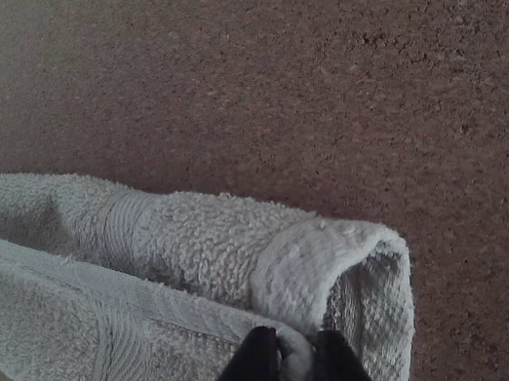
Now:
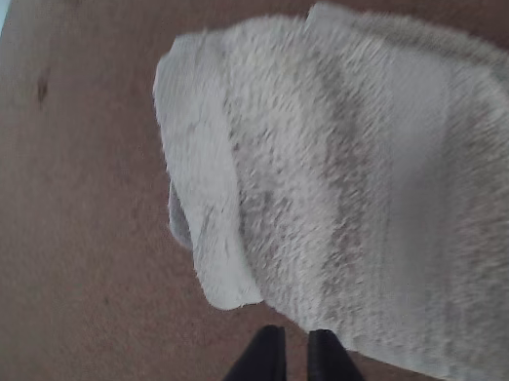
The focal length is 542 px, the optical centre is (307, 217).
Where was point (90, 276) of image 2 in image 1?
out of view
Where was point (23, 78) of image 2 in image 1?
out of view
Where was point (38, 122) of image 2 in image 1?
out of view
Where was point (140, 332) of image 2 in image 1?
out of view
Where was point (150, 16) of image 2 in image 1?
out of view
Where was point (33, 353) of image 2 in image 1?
out of view
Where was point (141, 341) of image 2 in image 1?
out of view
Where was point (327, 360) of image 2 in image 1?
on the gripper
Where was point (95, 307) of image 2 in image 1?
out of view
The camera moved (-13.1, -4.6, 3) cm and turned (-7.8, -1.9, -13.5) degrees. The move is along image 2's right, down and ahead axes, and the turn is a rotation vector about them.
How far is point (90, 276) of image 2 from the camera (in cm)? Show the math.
In image 1: out of view, so can't triangulate
Depth ≈ 27.0 cm
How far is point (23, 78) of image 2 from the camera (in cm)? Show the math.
In image 1: out of view, so can't triangulate
Depth ≈ 31.9 cm
